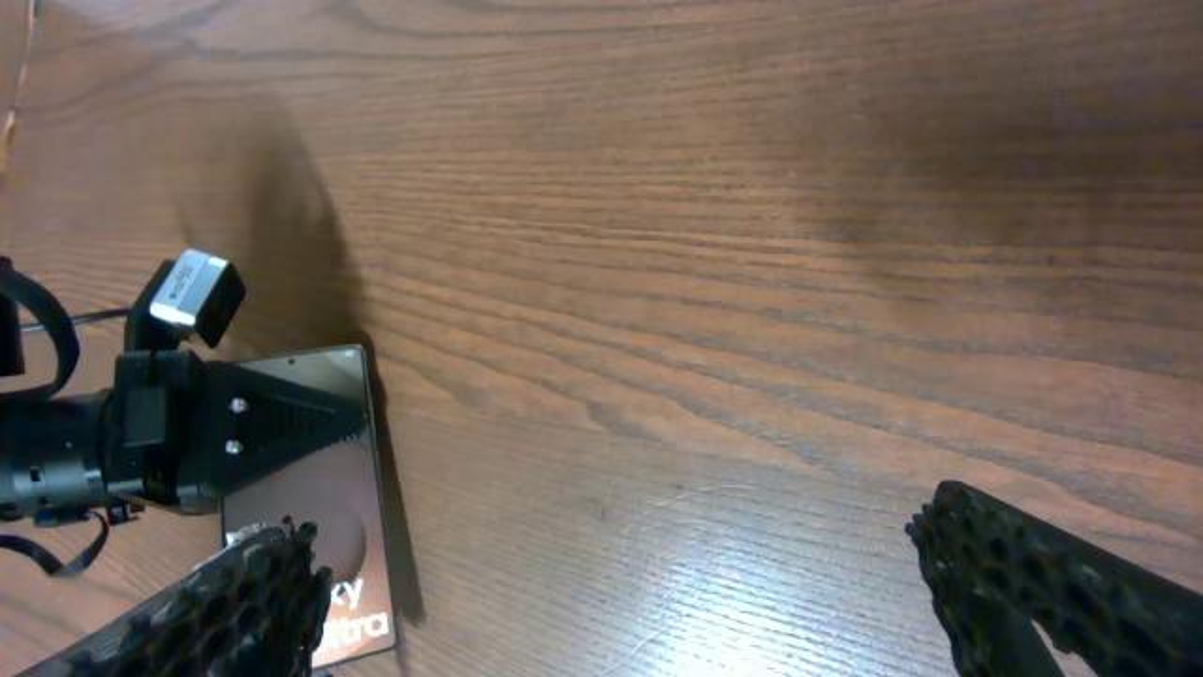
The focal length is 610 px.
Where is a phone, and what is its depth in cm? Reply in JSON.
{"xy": [324, 489], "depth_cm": 32.0}
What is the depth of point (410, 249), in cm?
34.7
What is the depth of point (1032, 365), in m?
0.203
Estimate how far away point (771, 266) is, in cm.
24.8
